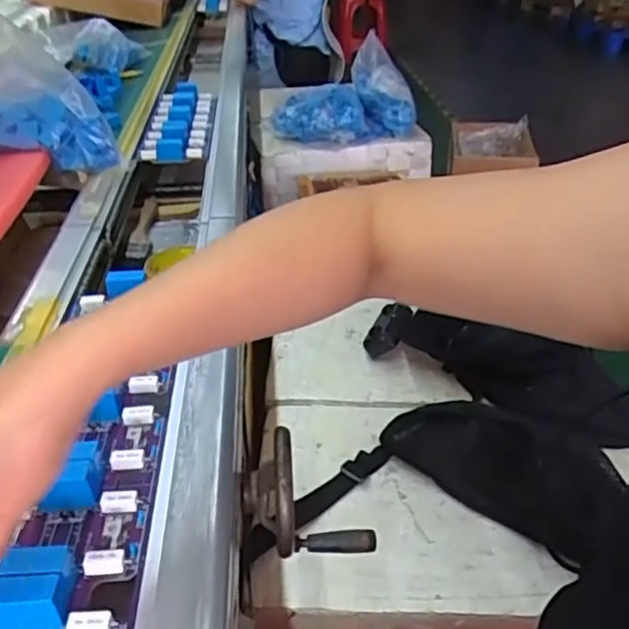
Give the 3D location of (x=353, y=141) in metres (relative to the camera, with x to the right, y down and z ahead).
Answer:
(0.089, -0.398, 1.480)

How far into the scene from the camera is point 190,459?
43.5cm

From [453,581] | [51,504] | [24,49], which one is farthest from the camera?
[24,49]

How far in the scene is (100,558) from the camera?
0.373 metres

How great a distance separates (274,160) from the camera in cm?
148.4

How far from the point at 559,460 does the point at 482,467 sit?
0.078 meters

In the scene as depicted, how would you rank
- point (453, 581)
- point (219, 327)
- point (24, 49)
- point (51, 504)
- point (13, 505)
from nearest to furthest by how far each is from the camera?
point (13, 505) → point (219, 327) → point (51, 504) → point (453, 581) → point (24, 49)

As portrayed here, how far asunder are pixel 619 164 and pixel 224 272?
0.189m

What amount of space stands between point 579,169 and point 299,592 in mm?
479

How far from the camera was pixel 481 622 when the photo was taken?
0.601 metres

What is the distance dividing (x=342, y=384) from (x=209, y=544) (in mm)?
485

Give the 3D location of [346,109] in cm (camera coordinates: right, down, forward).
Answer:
(7.2, -46.7, 146.8)

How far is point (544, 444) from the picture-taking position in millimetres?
661

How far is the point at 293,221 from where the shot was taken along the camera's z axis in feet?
1.207

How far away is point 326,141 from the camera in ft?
4.847

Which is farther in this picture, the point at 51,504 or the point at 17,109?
the point at 17,109

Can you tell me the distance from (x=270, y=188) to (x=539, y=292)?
1.288m

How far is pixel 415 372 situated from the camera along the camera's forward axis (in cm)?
87.3

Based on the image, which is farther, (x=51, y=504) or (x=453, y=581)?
(x=453, y=581)

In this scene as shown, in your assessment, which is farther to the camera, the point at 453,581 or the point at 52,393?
the point at 453,581

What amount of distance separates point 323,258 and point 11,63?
0.626m

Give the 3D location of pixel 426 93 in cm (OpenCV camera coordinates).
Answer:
(46.4, -91.7, 267.2)

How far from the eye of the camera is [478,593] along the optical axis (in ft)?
2.001
